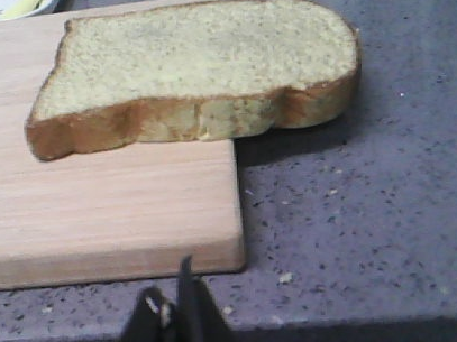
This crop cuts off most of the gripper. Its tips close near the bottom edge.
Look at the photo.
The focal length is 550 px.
To point right at the bread located at (195,66), I need to shift 0.010 m right and 0.031 m up.
The remaining forward travel before the fingers are even with the bread located at (195,66) is 0.146 m.
